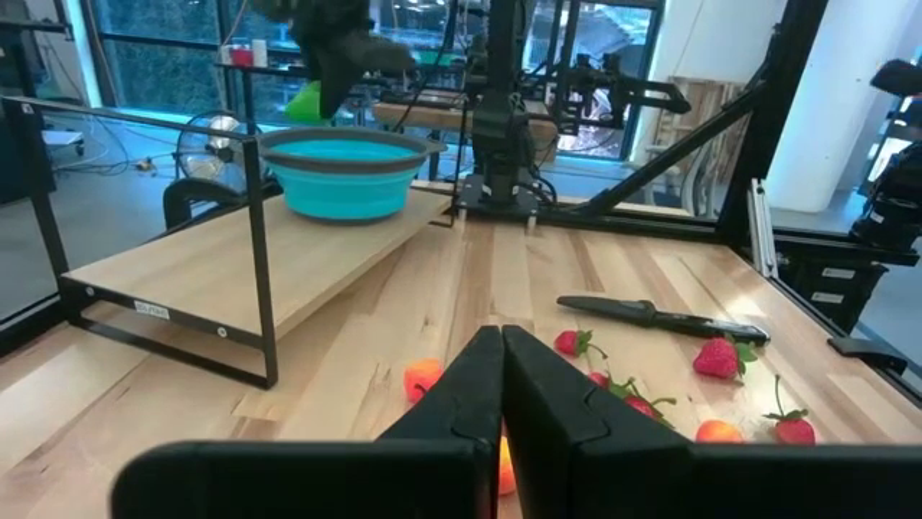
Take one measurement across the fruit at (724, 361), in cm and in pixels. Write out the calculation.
True span ≈ 3.1 cm
Endpoints: (721, 376), (729, 341)
Span in pixels = √((729 − 721)² + (376 − 341)²) = 36 px
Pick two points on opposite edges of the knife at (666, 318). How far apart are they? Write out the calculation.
True span ≈ 19.7 cm
Endpoints: (567, 295), (765, 341)
Span in pixels = √((765 − 567)² + (341 − 295)²) = 203 px
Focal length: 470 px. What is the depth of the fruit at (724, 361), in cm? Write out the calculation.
Depth = focal length × true span / span in pixels = 470 × 3.1 / 36 = 40.5 cm
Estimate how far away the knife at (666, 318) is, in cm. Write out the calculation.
Depth = focal length × true span / span in pixels = 470 × 19.7 / 203 = 45.6 cm
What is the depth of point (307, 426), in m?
0.318
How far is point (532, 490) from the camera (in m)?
0.077
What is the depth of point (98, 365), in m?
0.353
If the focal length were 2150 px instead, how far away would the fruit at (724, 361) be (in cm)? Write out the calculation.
Depth = focal length × true span / span in pixels = 2150 × 3.1 / 36 = 185.1 cm
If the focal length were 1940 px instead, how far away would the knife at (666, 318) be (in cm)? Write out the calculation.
Depth = focal length × true span / span in pixels = 1940 × 19.7 / 203 = 188.3 cm
